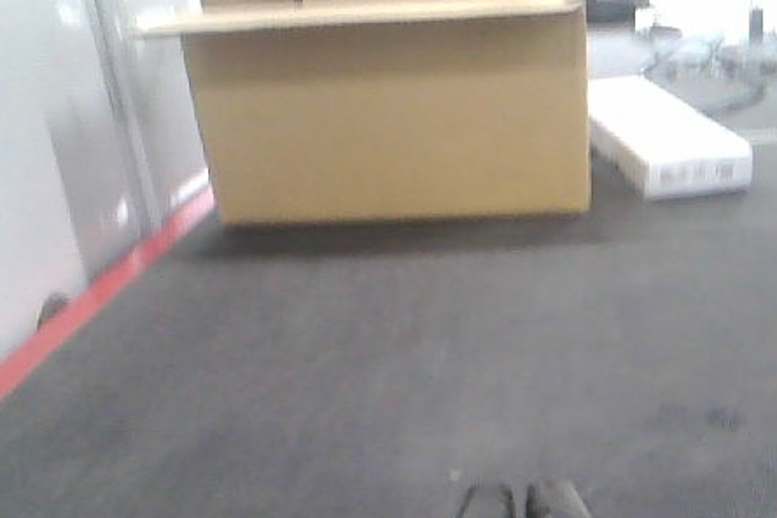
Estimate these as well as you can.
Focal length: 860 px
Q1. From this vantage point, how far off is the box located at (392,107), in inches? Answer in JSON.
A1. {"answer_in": 39.2}

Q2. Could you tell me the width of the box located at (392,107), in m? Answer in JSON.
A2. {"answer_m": 0.257}

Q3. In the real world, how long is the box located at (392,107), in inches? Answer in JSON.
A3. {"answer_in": 17.5}

